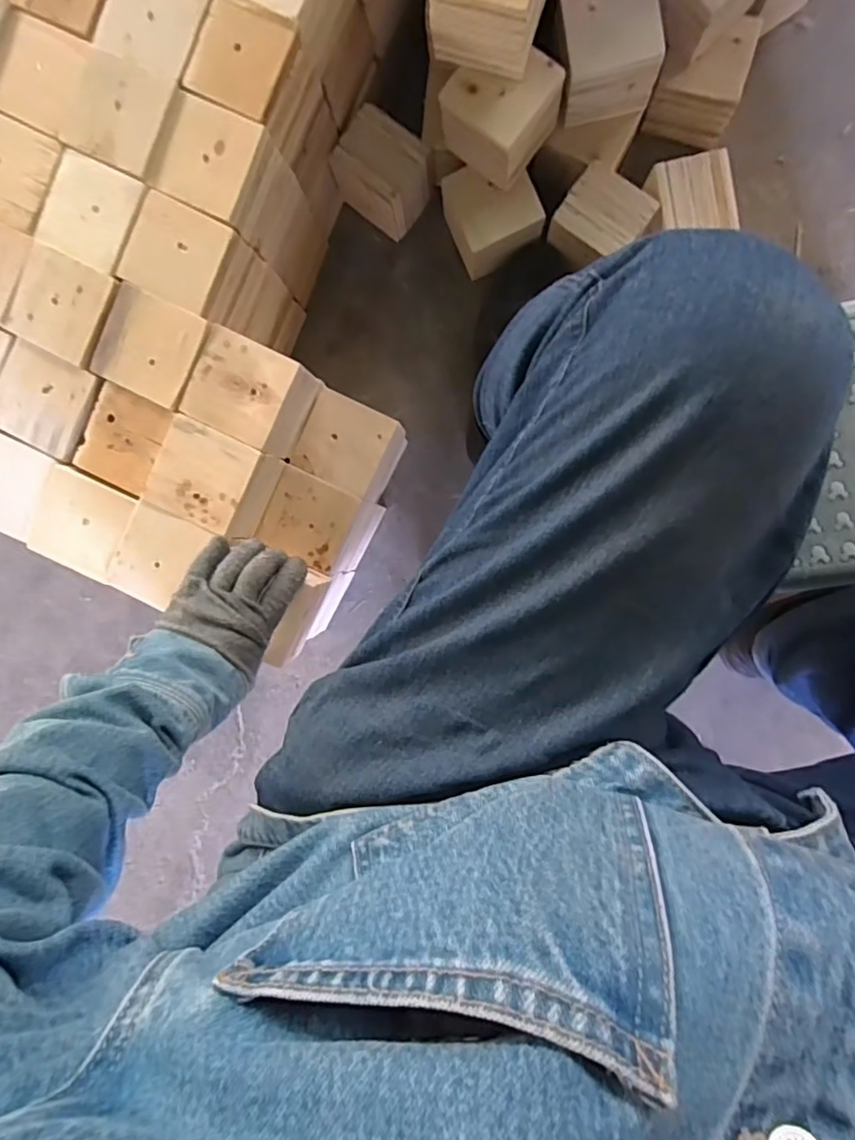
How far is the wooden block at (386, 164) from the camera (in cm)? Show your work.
Edge pixels: (339, 138), (427, 204)
Physical size ≈ 13.8 cm
Apparent size = √((427 − 339)² + (204 − 138)²) = 110 px
Focal length ≈ 580 px
Depth = focal length × physical size / apparent size = 580 × 13.8 / 110 = 72.8 cm
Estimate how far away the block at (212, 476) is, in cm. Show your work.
Edge pixels: (156, 456), (267, 507)
Physical size ≈ 12.7 cm
Apparent size = √((267 − 156)² + (507 − 456)²) = 122 px
Depth = focal length × physical size / apparent size = 580 × 12.7 / 122 = 60.4 cm
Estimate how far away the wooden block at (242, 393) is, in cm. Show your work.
Edge pixels: (195, 367), (306, 419)
Physical size ≈ 12.9 cm
Apparent size = √((306 − 195)² + (419 − 367)²) = 123 px
Depth = focal length × physical size / apparent size = 580 × 12.9 / 123 = 60.8 cm
